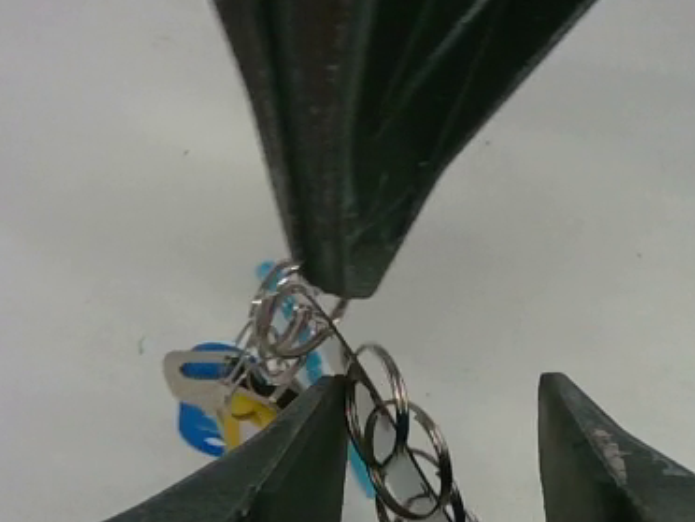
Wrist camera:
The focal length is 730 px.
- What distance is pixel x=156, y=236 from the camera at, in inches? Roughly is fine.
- roughly 16 in
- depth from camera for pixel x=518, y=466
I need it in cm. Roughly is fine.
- roughly 29 cm
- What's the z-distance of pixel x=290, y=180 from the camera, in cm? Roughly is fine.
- roughly 12 cm
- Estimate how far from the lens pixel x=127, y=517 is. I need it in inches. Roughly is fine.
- roughly 3 in
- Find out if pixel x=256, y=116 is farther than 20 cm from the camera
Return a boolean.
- false
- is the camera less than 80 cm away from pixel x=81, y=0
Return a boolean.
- true
